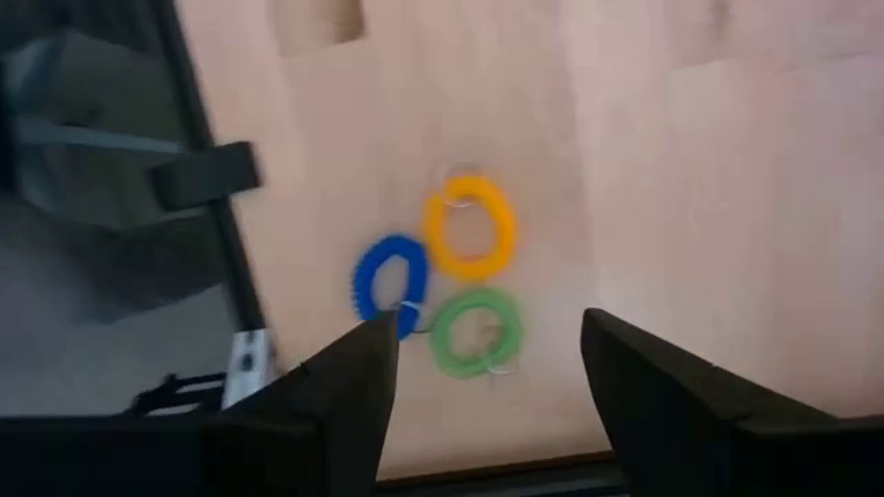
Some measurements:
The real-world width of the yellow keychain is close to 1.8 inches.
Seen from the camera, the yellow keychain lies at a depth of 9.3 inches.
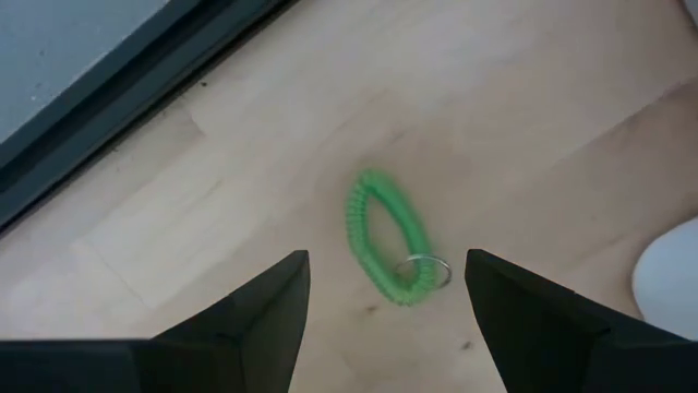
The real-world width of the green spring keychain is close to 1.2 inches.
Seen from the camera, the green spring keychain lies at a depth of 5.8 inches.
